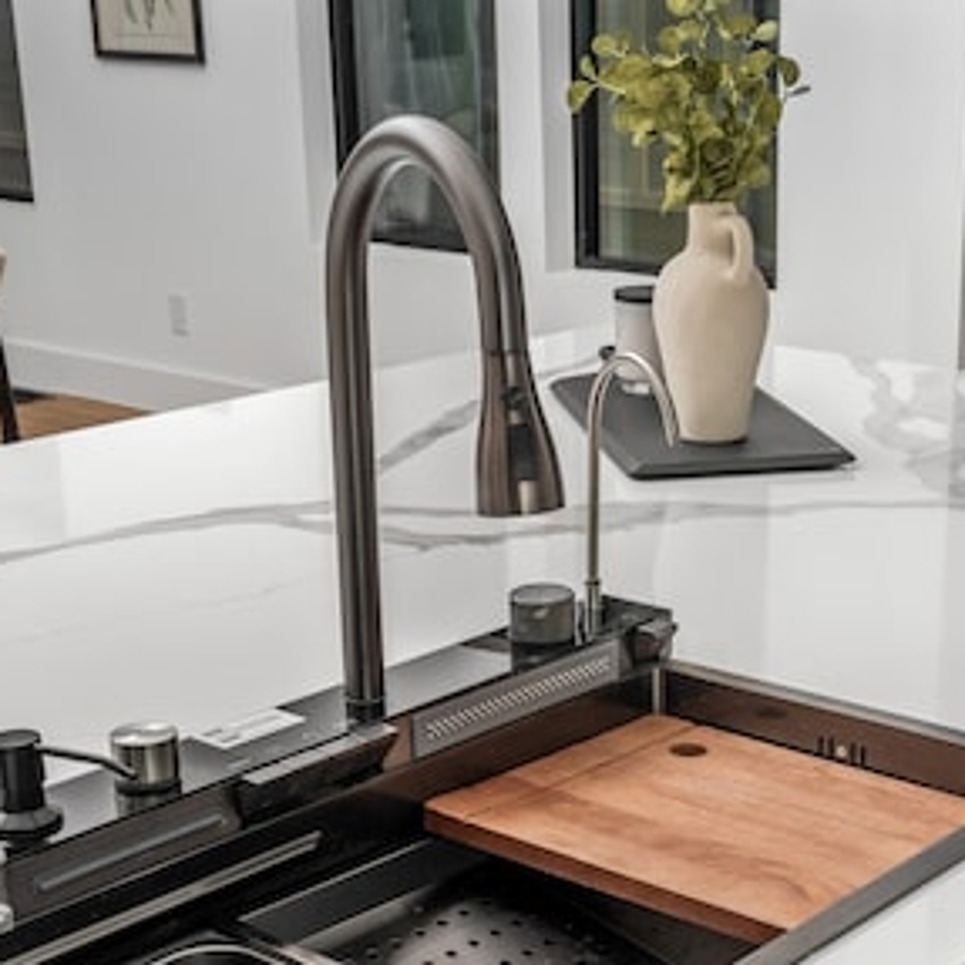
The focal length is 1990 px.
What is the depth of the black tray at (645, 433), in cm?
203.1
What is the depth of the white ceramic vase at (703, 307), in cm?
199.7
